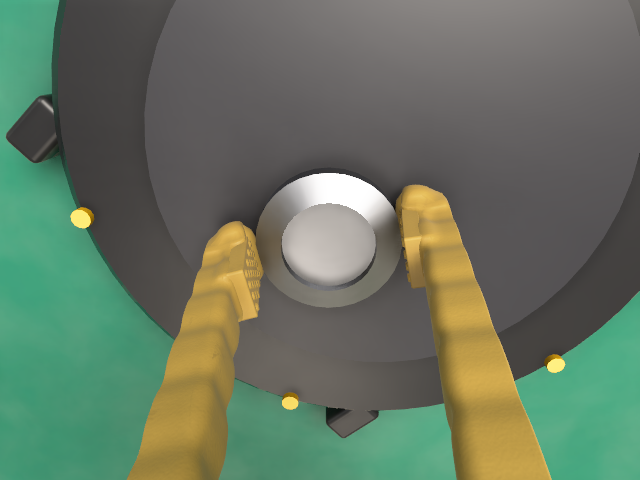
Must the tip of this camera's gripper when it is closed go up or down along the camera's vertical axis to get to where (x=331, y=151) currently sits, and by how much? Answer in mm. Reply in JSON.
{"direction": "up", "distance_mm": 31}

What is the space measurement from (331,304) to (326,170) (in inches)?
2.13

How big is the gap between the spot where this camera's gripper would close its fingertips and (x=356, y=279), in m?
0.020

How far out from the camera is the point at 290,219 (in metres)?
0.162

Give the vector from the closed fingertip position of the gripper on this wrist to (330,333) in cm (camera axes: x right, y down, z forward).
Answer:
(0.2, 4.3, 2.2)

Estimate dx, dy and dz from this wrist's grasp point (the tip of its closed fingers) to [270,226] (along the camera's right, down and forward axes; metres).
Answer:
(-0.021, -0.003, -0.008)

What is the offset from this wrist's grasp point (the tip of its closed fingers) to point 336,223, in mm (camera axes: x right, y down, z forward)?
(3, -5, -7)

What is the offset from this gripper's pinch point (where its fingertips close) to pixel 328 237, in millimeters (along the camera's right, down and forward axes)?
(0, 1, -4)

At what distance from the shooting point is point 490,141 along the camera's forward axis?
16.2 cm

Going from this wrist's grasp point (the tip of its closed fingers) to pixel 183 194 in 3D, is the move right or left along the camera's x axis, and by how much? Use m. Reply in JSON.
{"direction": "left", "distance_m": 0.056}

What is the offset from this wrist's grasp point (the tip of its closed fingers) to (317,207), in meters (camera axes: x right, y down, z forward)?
(-0.004, -0.010, -0.009)

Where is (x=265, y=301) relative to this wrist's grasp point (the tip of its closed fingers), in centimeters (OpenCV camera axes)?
(-2.6, 2.8, 1.6)

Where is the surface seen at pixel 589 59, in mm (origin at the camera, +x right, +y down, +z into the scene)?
(91, -61, 151)

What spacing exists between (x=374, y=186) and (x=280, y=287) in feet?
0.178

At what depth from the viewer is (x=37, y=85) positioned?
191 mm

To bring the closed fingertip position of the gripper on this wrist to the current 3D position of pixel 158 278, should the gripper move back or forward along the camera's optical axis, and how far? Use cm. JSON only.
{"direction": "forward", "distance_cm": 2.0}

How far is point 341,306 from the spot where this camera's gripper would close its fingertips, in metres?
0.030

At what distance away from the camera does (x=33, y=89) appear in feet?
0.630

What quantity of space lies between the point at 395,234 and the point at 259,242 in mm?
52

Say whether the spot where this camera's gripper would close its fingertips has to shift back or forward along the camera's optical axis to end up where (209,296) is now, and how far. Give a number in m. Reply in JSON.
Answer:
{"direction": "back", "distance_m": 0.043}
